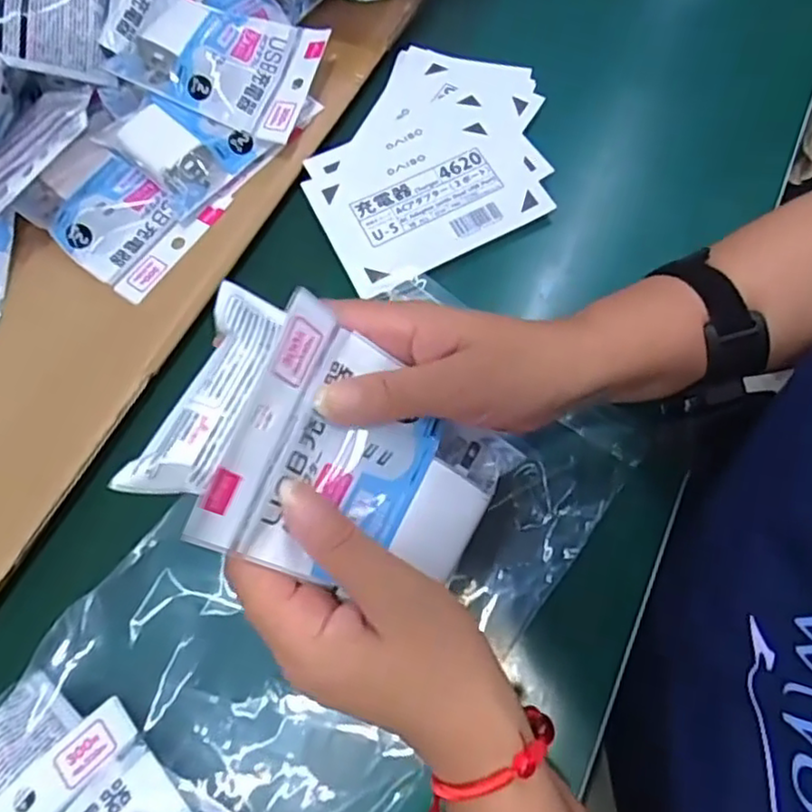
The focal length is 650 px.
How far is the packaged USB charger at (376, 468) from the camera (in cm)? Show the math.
Edge pixels: (304, 288), (185, 541)
Physical size: about 11.6 cm
Size in pixels = sqrt((304 - 185)^2 + (541 - 288)^2) = 280 px
Distance = focal length * physical size / size in pixels = 650 * 11.6 / 280 = 26.9 cm
